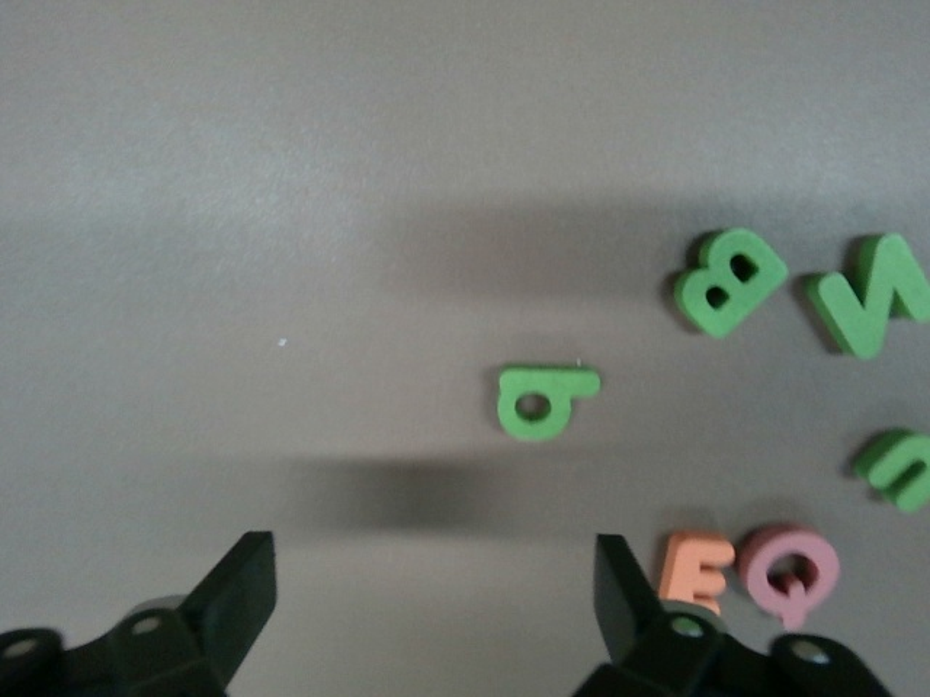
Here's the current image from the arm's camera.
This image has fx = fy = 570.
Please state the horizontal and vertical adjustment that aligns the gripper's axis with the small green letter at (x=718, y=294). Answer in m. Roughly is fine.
Move 0.09 m to the right and 0.08 m up.
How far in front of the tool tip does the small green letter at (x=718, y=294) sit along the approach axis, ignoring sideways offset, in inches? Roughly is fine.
1 in along the approach axis.
